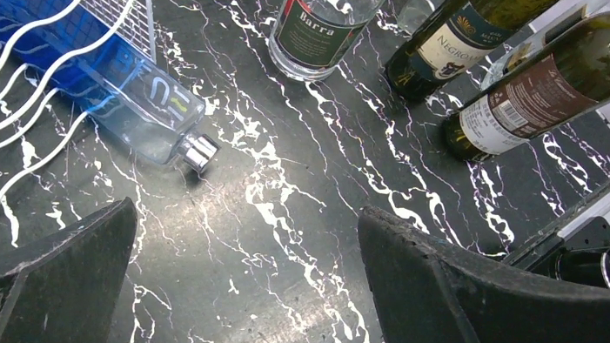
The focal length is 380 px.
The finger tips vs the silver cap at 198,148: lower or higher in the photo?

lower

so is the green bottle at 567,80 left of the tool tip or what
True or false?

false

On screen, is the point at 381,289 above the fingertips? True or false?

false

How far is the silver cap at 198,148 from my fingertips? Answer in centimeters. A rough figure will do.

21cm

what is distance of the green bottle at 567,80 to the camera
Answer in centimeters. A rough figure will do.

33cm

